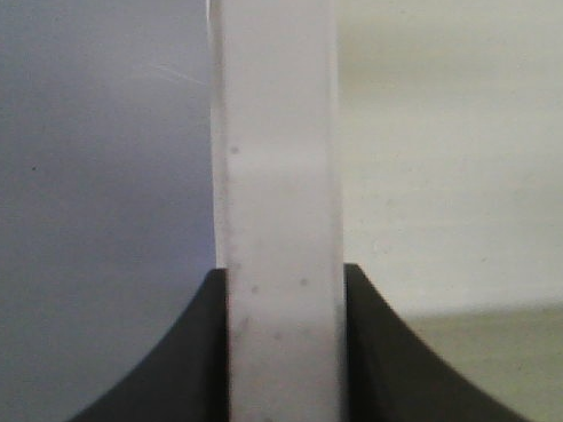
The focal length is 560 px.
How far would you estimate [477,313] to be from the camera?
30.4 cm

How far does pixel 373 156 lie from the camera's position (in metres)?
0.302

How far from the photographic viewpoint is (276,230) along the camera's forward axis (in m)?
0.090

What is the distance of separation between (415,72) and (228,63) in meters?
0.223

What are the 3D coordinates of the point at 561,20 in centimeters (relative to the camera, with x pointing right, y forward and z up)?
(15.6, 31.0, 10.7)

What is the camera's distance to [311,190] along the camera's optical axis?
0.296 ft

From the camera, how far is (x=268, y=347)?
90 millimetres

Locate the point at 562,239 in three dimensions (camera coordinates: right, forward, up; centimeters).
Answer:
(15.0, 30.5, -1.5)

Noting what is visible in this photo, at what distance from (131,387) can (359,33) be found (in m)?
0.262

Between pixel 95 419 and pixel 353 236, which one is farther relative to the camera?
pixel 353 236

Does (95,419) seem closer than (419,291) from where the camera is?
Yes

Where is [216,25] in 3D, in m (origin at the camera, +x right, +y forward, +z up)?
(-0.011, 0.092, 0.031)

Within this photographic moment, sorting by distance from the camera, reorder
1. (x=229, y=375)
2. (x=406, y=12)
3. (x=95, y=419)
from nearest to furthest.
(x=95, y=419) → (x=229, y=375) → (x=406, y=12)

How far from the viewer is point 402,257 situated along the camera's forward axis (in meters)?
0.300

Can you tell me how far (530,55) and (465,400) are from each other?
0.280m

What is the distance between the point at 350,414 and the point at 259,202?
3.7 cm

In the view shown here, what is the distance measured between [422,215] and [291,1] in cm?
22.0

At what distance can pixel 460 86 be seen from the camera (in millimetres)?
297

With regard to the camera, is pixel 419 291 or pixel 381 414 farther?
pixel 419 291

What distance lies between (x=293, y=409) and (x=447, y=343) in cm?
23.7

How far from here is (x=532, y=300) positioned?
1.007 feet

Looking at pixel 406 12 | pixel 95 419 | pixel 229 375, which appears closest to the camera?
pixel 95 419

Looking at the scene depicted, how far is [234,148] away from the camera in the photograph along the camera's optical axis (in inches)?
3.56
